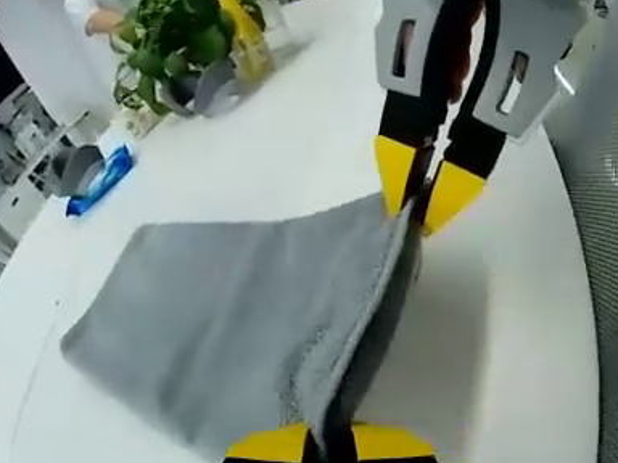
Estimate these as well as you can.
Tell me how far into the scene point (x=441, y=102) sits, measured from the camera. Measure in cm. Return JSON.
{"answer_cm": 14.2}

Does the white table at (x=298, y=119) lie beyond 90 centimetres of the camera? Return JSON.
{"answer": false}

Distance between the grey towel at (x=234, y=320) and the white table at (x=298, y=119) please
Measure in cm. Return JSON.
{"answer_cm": 28.3}

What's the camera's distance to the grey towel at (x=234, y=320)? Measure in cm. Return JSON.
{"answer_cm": 23.8}

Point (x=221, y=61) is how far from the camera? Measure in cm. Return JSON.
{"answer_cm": 52.1}

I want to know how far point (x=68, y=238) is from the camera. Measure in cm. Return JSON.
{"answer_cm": 52.7}

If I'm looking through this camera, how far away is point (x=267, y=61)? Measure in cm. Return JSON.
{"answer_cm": 61.1}

